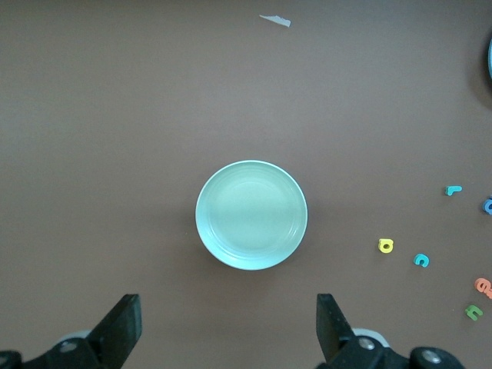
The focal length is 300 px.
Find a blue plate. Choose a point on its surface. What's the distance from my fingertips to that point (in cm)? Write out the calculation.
Where the fingertips would meet: at (229, 300), depth ≈ 16.4 cm
Blue plate: at (251, 209), depth ≈ 54.7 cm
Forward = object depth - fingertip depth = 54.7 - 16.4 = 38.3 cm
Right of the fingertips ≈ 1.6 cm
Down from the fingertips ≈ -2.3 cm
Straight-line distance = √(forward² + right² + down²) = √(38.3² + 1.6² + (-2.3)²) = 38.4 cm
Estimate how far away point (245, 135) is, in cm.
53.4
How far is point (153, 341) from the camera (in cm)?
58.2
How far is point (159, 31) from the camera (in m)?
0.513
